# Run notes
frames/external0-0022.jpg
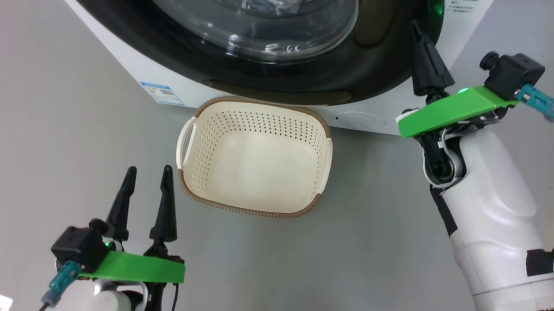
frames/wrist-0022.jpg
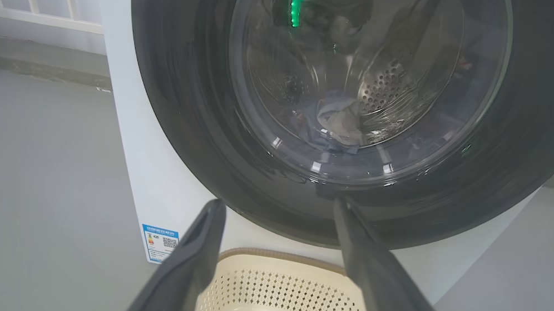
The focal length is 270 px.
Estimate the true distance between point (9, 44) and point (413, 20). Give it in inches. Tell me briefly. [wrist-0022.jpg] Somewhere around 57.8 in.
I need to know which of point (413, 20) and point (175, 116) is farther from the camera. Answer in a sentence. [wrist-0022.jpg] Point (175, 116) is the farther one.
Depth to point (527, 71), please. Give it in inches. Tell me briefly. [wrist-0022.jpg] 9.5 in, roughly.
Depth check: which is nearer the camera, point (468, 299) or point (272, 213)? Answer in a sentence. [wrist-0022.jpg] It looks like point (272, 213) is nearer.
